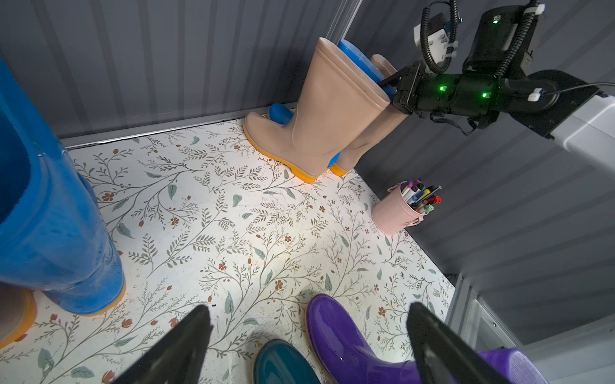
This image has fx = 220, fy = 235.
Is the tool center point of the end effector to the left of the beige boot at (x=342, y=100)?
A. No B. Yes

B

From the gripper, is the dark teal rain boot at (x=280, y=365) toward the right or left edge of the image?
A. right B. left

B

